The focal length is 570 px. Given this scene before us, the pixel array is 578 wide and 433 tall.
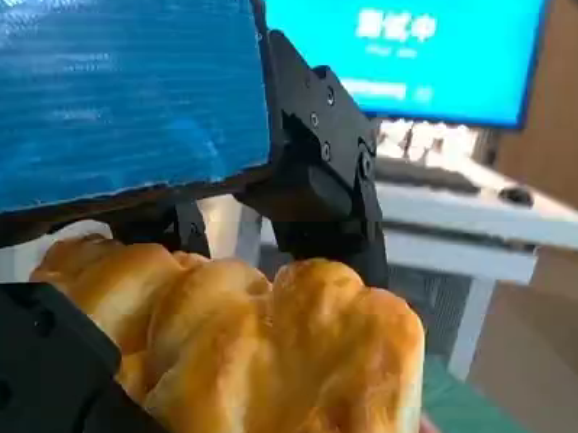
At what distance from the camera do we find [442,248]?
102.9 centimetres

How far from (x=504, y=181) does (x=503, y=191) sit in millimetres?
220

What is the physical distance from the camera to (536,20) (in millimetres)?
1115

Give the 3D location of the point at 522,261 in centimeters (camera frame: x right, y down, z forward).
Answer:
(42.4, 8.3, 104.2)

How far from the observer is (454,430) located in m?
0.36

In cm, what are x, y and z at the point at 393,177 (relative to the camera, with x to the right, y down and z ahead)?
(20.2, -7.4, 112.5)

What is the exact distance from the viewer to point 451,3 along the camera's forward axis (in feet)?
3.70

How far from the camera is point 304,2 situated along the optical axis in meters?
1.15

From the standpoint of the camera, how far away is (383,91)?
3.837 feet

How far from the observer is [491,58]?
1.14 m

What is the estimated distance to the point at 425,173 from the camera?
1169 mm

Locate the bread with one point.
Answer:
[287,400]
